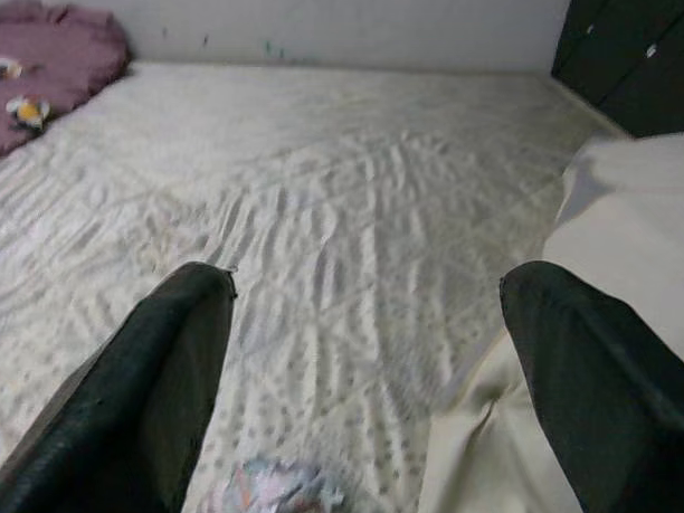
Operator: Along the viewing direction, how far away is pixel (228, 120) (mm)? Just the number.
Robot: 946
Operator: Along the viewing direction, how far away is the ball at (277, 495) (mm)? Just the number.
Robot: 318
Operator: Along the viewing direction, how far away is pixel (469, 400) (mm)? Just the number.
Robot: 337
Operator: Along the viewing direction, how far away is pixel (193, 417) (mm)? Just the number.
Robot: 78
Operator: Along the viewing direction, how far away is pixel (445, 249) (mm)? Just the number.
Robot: 605
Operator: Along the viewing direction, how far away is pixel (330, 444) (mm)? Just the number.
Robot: 377
